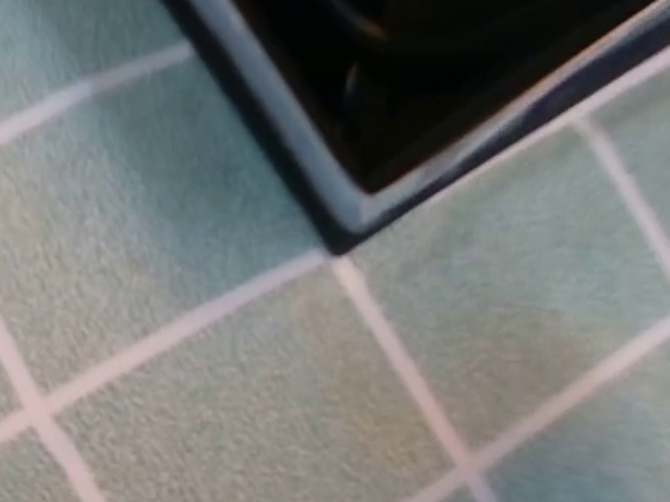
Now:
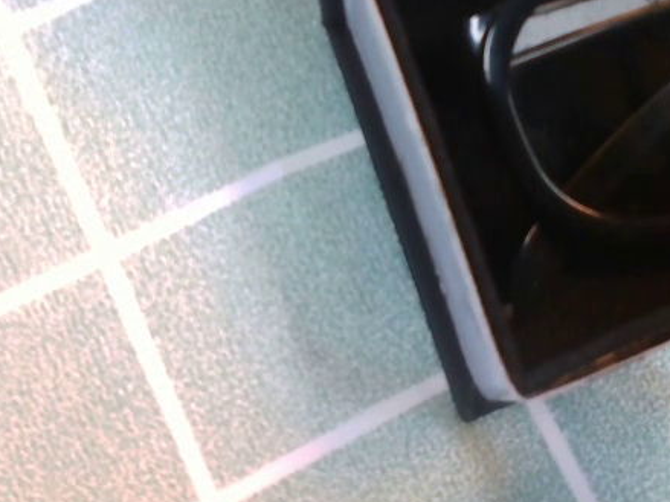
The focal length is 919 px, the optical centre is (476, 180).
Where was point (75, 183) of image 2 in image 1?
out of view
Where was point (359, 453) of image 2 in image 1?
[181, 352]
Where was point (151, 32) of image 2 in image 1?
out of view
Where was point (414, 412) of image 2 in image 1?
[234, 311]
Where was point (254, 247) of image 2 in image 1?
[67, 165]
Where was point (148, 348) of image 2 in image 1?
out of view
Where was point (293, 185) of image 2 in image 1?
[104, 103]
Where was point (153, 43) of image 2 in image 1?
out of view
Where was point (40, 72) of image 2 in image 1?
out of view
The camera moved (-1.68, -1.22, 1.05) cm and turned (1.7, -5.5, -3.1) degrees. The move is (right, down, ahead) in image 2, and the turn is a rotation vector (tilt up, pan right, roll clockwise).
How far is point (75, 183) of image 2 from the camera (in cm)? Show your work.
Match in image 1: out of view, so can't triangulate
Depth by eye ≈ 15.1 cm
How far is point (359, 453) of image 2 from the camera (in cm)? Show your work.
Match in image 1: (181, 352)
Lens distortion: small
With the camera's turn undone = (181, 352) rotated by (-1.7, 5.5, 3.1) degrees = (265, 362)
Shift in x = 265 - 359 = -94 px
Pixels from centre = 265 - 476 = -211 px
Depth = (focal length × move right - pixels from centre × move ahead) / shift = (919 × (-1.68) - (-211) × 1.05) / (-94) = (-1543.92 - (-221.55)) / (-94) = -1322.37 / (-94) = 14.1 cm
